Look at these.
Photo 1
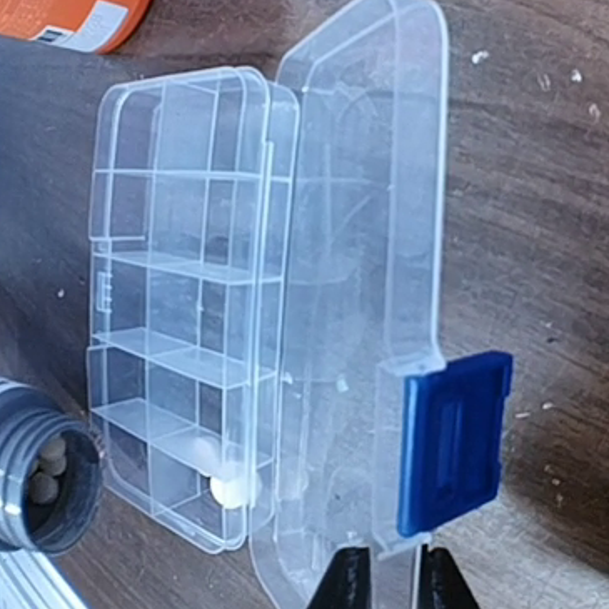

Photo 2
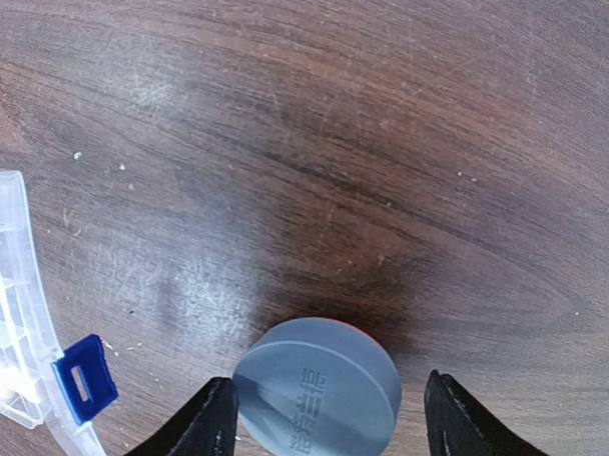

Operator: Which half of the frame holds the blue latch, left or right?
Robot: left
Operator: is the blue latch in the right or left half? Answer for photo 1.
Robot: right
